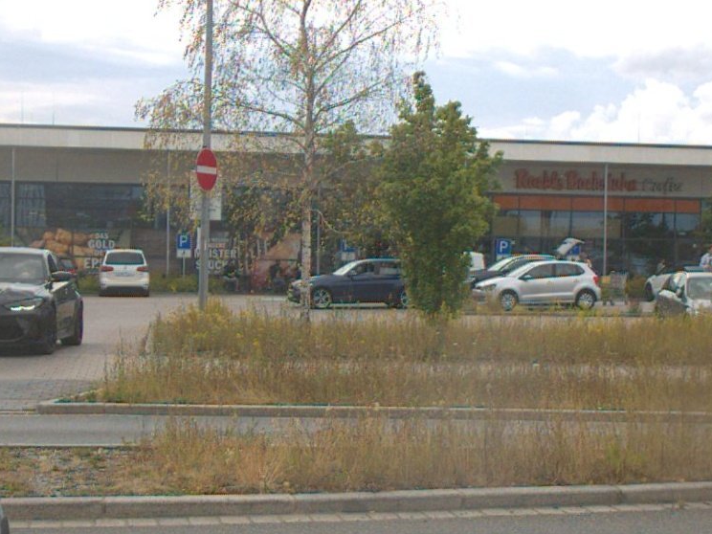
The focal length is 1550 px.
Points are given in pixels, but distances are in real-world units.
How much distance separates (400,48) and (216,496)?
652 inches

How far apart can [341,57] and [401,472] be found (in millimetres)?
14347

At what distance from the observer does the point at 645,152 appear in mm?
68461

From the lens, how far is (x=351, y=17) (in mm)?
23870

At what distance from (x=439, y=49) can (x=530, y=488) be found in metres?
15.7

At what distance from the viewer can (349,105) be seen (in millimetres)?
24354

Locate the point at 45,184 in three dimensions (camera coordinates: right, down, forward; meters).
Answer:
(-13.65, -3.48, 67.53)

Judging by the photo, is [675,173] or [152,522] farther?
[675,173]

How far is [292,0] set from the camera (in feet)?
75.3

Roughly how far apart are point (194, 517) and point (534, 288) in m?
38.9

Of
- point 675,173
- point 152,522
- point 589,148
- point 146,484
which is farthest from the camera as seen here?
point 675,173

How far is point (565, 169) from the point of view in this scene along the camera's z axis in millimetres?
72387

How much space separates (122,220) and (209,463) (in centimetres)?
5910

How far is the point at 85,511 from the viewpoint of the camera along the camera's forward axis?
8661 mm

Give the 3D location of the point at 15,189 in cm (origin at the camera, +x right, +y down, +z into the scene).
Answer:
(-1489, -327, 6724)

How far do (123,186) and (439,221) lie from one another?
40723 millimetres

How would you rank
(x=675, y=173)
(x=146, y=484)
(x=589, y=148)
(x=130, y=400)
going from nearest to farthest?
(x=146, y=484)
(x=130, y=400)
(x=589, y=148)
(x=675, y=173)

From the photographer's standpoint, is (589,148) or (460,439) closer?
(460,439)

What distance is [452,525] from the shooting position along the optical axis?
345 inches

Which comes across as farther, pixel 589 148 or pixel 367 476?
pixel 589 148

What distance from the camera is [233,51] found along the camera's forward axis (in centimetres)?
2422

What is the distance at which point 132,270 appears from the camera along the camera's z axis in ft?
186

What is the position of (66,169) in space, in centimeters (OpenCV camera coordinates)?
(-1277, -409, 6771)
